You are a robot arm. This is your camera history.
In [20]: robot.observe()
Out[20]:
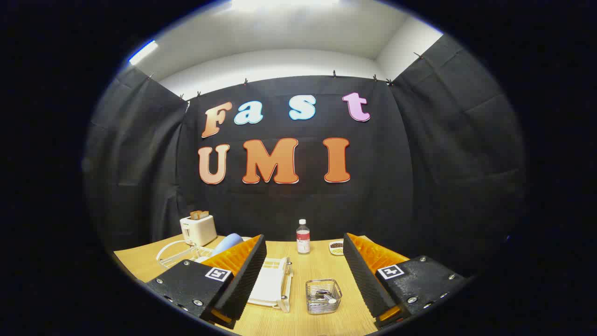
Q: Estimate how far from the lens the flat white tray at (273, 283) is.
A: 13.7 inches.
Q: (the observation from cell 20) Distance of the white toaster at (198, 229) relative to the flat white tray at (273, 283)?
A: 17.9 inches.
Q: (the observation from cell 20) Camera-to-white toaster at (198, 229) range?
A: 21.6 inches.
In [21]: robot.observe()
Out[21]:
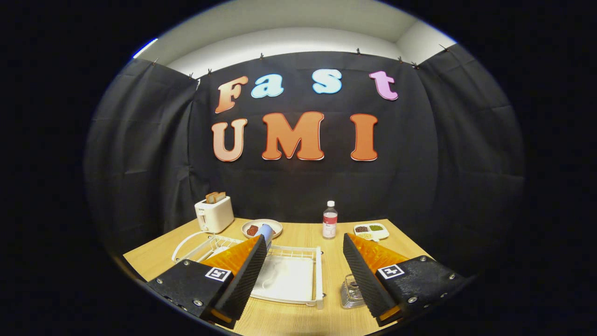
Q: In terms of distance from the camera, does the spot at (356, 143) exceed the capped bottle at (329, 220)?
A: Yes.
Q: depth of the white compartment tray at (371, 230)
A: 23.5 inches.
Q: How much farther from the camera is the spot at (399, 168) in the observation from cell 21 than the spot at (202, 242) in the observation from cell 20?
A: 7.4 inches.
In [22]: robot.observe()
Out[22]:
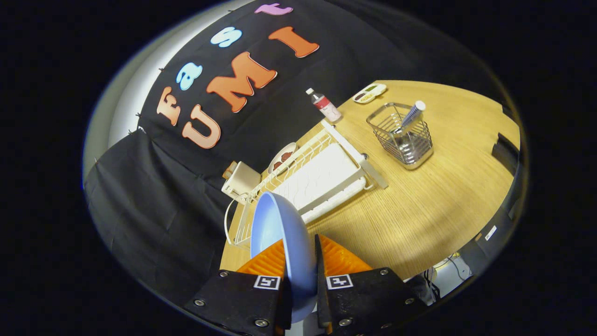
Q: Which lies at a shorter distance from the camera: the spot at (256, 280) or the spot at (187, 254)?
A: The spot at (256, 280).
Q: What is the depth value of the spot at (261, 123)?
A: 31.1 inches.
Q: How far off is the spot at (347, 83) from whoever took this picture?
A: 25.4 inches.
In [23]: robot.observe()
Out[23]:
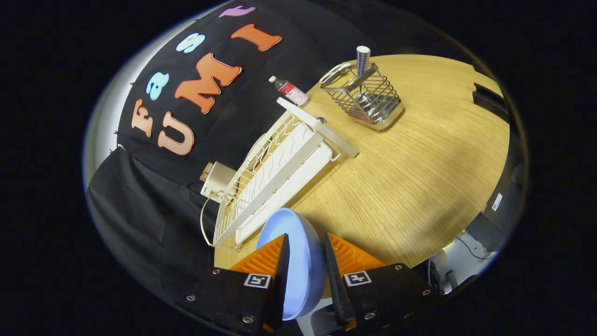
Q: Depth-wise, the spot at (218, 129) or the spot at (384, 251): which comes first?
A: The spot at (384, 251).
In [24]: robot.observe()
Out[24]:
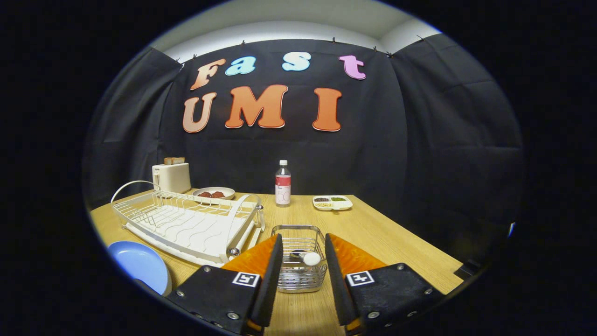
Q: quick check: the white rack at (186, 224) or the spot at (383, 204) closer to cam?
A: The white rack at (186, 224).
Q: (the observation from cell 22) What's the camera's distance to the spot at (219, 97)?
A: 26.2 inches.
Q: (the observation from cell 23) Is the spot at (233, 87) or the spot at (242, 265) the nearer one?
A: The spot at (242, 265).
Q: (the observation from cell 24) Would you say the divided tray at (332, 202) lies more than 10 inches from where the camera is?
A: Yes.
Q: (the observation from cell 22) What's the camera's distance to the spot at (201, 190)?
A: 35.5 inches.
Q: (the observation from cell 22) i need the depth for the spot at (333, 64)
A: 22.6 inches.
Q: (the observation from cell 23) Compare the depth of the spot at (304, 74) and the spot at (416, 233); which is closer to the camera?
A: The spot at (416, 233).
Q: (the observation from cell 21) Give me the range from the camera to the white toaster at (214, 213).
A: 22.1 inches.
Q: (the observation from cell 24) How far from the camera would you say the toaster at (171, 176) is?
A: 18.7 inches.
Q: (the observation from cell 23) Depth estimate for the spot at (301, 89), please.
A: 26.7 inches.
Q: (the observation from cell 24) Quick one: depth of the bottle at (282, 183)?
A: 21.2 inches.
